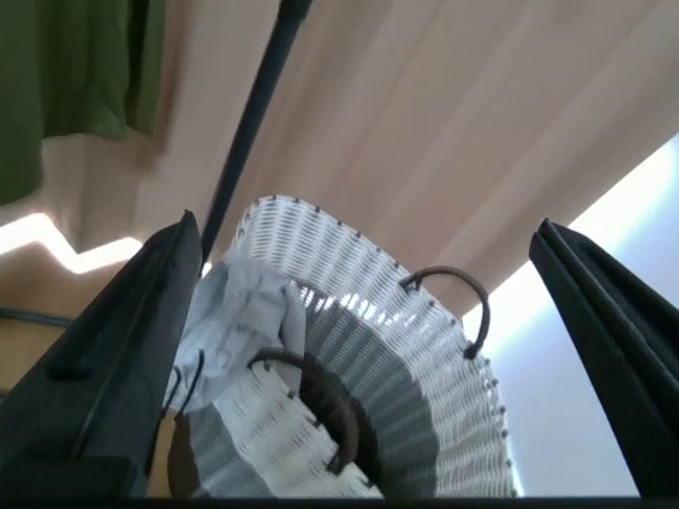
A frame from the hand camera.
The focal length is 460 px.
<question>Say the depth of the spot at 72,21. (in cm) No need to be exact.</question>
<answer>61 cm</answer>
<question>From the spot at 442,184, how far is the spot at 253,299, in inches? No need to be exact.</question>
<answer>26 in</answer>
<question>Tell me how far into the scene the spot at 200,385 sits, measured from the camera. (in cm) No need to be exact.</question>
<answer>49 cm</answer>
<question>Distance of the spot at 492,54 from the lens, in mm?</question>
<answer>787 mm</answer>
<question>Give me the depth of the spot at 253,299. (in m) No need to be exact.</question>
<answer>0.45 m</answer>
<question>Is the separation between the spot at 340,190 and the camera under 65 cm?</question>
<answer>no</answer>
